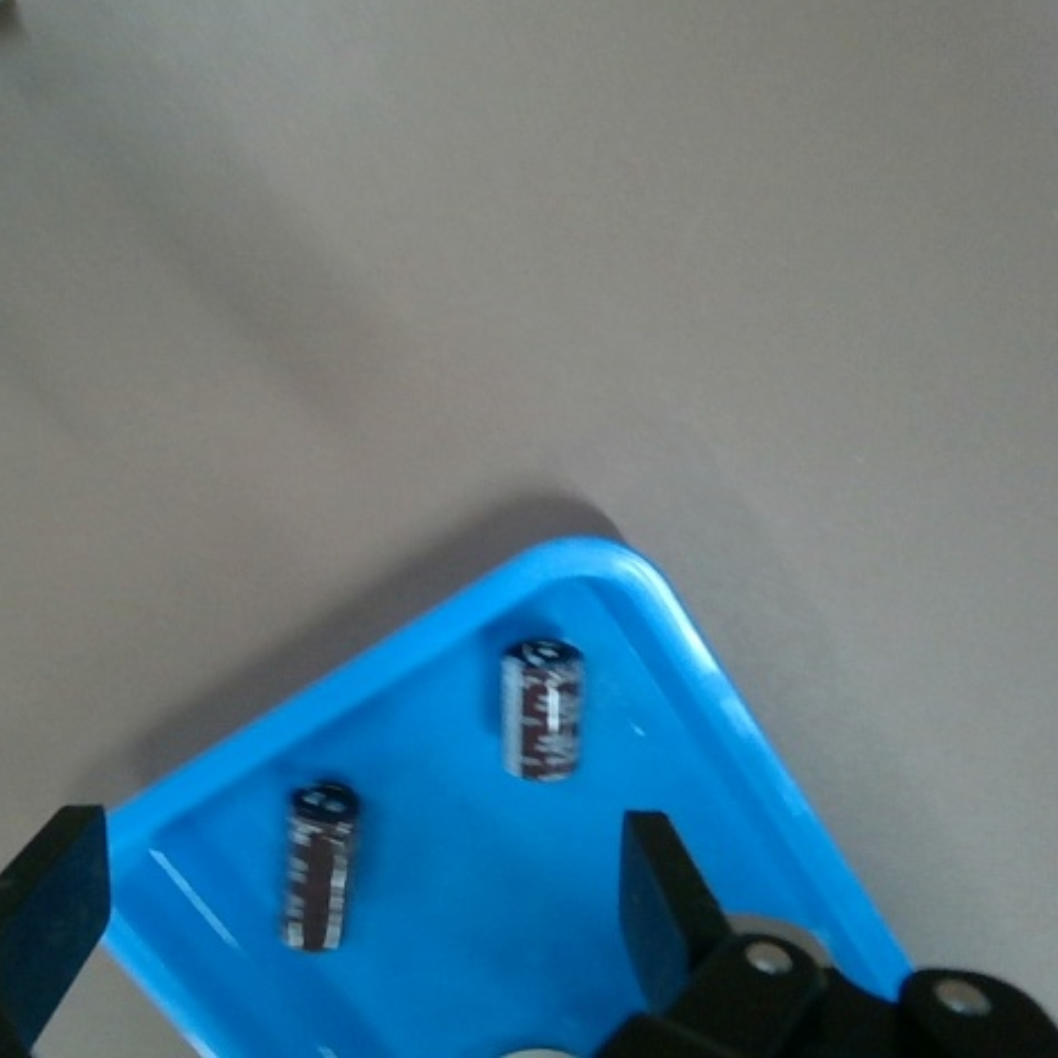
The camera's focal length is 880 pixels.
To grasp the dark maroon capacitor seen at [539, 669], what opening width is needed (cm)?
About 2.9 cm across.
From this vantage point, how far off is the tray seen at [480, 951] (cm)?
Around 37.7 cm.
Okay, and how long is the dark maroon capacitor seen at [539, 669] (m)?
I'd say 0.051 m.
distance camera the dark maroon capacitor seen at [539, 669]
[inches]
I'd say 12.3 in.
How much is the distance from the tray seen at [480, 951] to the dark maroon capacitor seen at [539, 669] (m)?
They're about 0.149 m apart.
